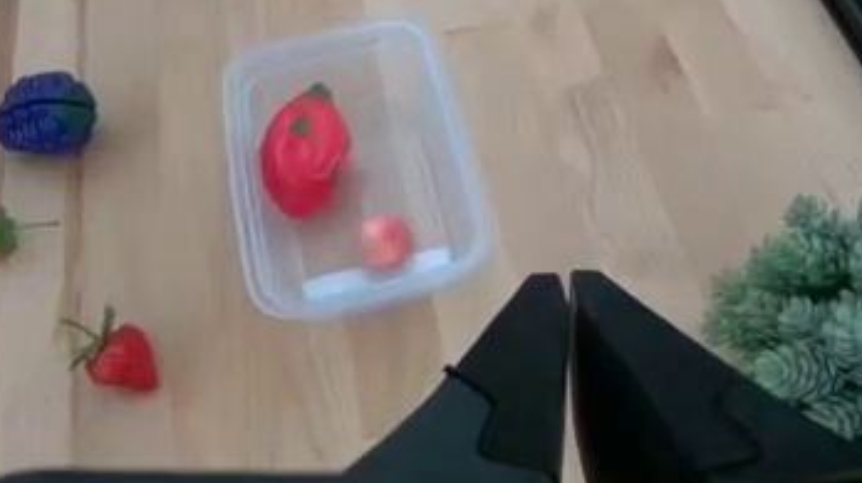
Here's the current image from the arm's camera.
**Question:** In which direction, rightward or leftward from the camera, would a sideways sweep of the small strawberry located at (115, 357) bring it into contact with the red fruit located at (385, 229)?
**Answer:** rightward

**Question:** With left and right reversed by mistake, which of the small strawberry located at (115, 357) or the red fruit located at (385, 229) would be picked as 'the one on the right'?
**Answer:** the small strawberry

